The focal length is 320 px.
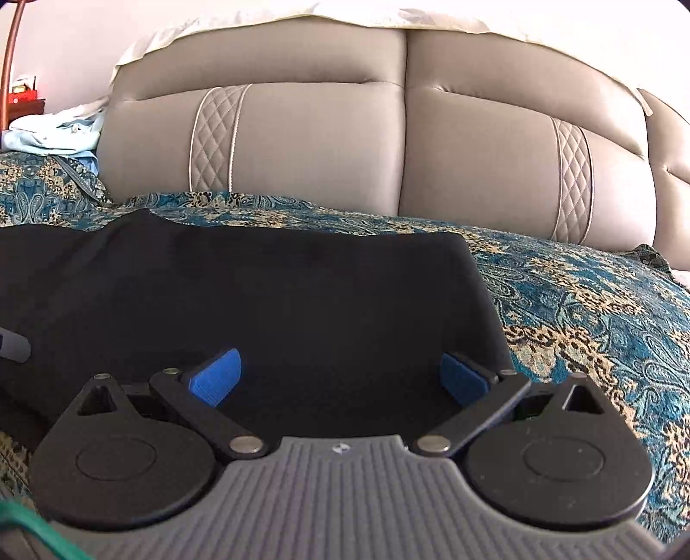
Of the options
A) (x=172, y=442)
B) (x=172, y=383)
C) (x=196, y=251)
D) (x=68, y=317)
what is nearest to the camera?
(x=172, y=442)

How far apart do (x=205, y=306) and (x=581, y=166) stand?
2.107 feet

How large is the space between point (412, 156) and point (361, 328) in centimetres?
42.2

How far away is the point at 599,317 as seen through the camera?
0.20m

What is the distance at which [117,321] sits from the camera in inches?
6.70

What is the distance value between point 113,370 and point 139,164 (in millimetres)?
546

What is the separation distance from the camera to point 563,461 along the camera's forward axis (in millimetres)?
43

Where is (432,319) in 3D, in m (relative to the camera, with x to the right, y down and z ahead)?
(0.053, 0.027, 0.181)

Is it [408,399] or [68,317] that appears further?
[68,317]

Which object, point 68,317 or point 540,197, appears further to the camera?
point 540,197

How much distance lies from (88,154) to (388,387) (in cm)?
77.0

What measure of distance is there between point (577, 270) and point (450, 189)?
27.2 centimetres

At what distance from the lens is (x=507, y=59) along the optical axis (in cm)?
46.6

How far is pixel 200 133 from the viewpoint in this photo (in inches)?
19.69

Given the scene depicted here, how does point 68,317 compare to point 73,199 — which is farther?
point 73,199

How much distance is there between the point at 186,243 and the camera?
0.24 metres

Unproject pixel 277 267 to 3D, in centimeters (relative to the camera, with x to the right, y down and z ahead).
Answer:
(-4.4, -0.4, 22.3)

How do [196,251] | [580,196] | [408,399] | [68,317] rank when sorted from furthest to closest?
[580,196], [196,251], [68,317], [408,399]

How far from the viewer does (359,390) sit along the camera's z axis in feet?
0.48

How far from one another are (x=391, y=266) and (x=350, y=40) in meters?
0.52

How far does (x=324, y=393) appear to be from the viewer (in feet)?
0.47

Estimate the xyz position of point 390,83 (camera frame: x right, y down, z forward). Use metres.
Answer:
(0.091, -0.355, 0.521)

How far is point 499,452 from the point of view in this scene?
0.05 metres
